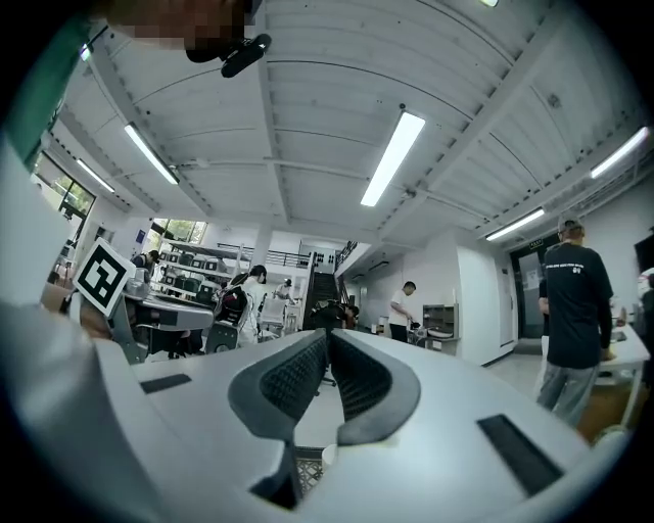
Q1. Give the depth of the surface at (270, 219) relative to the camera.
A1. 10.5ft from the camera.

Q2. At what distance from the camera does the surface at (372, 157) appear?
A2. 5.6ft.

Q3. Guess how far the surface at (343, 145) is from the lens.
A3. Somewhere near 5.2ft.

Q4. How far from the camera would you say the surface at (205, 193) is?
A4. 8.4ft, roughly.

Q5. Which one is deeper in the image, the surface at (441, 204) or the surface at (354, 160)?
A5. The surface at (441, 204) is more distant.

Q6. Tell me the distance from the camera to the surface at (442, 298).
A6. Depth: 8.7ft.

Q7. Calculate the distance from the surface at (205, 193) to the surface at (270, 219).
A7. About 4.9ft, straight-line.

